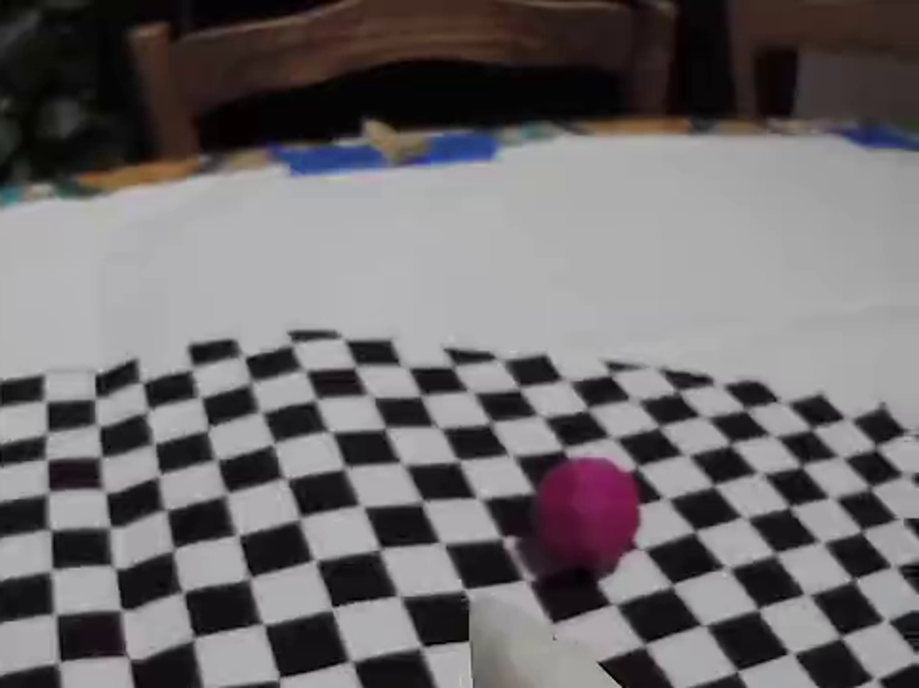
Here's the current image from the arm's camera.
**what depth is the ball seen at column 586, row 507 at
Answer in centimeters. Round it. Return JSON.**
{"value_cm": 30}

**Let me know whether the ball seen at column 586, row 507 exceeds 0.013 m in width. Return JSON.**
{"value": true}

